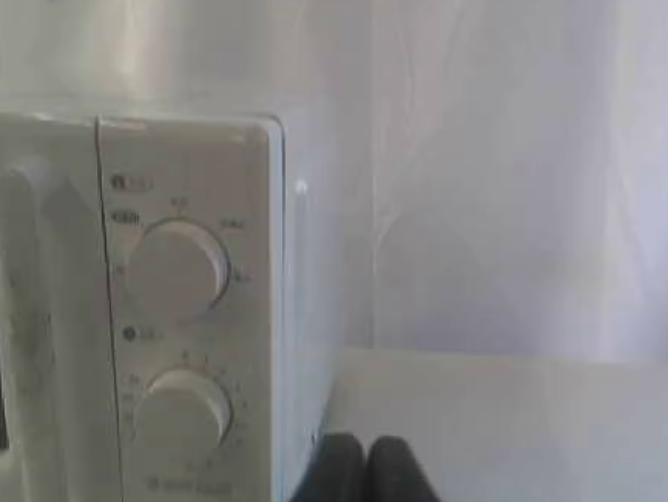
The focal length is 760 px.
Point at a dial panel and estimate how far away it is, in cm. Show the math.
Location: (179, 340)
Opposite edges: (112, 343), (274, 343)
Span in pixels = 274 - 112 = 162 px
True span ≈ 7.6 cm
Depth = focal length · true span / span in pixels = 760 · 7.6 / 162 = 35.7 cm
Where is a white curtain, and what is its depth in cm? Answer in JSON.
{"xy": [536, 138], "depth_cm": 67.5}
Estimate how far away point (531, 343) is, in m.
0.73
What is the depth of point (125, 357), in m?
0.36
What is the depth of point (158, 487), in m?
0.38
